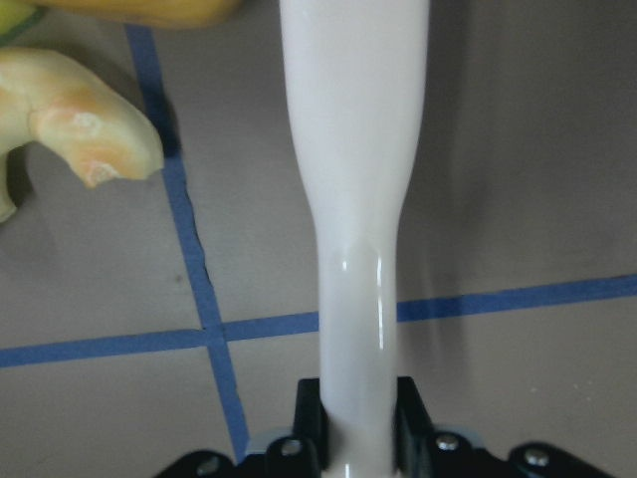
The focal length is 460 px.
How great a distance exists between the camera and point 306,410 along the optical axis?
0.134 meters

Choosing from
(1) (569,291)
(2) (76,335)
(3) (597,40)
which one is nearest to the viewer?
(3) (597,40)

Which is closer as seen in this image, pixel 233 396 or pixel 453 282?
pixel 453 282

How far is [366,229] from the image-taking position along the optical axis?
12.6 cm

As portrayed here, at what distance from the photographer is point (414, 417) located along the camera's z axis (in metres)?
0.130

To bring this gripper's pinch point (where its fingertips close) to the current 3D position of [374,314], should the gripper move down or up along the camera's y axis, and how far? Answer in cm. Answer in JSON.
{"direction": "up", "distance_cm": 3.7}

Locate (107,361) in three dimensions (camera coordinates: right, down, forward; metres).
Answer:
(-0.102, 0.058, 0.222)

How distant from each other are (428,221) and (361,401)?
0.285ft

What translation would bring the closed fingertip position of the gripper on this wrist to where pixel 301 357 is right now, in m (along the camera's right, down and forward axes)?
(-0.021, -0.004, 0.053)

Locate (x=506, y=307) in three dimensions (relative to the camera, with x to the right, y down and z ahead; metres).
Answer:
(0.080, 0.029, 0.199)

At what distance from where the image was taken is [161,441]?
0.234 m

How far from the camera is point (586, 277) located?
0.193 m

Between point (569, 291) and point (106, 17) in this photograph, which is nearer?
point (106, 17)

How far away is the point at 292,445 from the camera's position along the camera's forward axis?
11.2 centimetres

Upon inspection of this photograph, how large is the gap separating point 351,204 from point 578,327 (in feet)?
0.447

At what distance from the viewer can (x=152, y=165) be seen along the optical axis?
0.562 feet

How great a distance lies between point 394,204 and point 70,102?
0.116m

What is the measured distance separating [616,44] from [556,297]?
0.100 m

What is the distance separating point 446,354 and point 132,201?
0.153 meters

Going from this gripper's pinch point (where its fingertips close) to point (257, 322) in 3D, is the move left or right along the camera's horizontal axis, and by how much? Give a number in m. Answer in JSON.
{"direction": "left", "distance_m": 0.041}

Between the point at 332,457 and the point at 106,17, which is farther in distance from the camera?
the point at 106,17

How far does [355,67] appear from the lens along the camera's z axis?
11.6 cm

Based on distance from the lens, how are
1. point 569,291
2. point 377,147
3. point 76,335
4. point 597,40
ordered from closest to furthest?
point 377,147, point 597,40, point 569,291, point 76,335

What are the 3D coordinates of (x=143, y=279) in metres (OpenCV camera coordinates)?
(-0.079, 0.017, 0.207)

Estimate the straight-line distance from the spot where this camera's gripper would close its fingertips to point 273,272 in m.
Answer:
0.068

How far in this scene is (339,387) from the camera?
5.16 inches

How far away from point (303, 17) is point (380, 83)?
0.026 m
